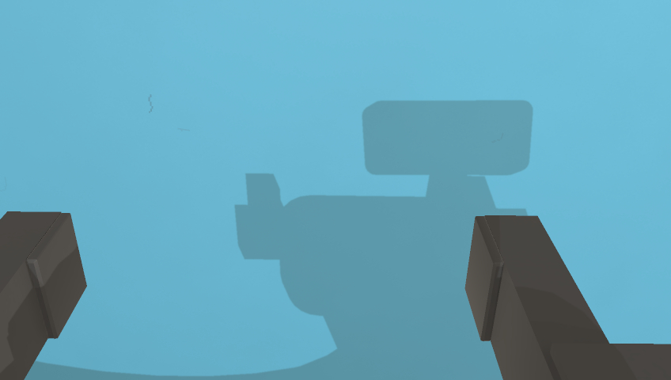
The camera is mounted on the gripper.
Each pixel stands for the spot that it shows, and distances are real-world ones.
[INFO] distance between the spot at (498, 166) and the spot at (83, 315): 0.220 metres.
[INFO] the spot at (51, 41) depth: 0.243 metres.
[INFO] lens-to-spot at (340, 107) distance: 0.251 metres.
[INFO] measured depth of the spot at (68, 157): 0.269 metres.
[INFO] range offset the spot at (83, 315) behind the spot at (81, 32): 0.077 metres.
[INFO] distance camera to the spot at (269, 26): 0.235 metres.
